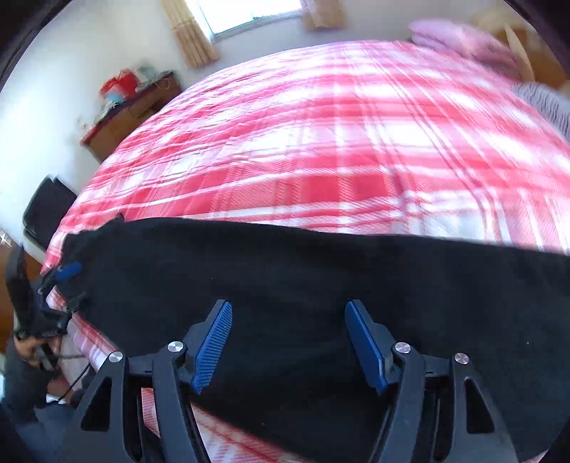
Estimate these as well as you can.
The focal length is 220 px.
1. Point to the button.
I can't see the button here.
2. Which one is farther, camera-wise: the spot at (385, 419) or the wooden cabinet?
Comparing the wooden cabinet and the spot at (385, 419), the more distant object is the wooden cabinet.
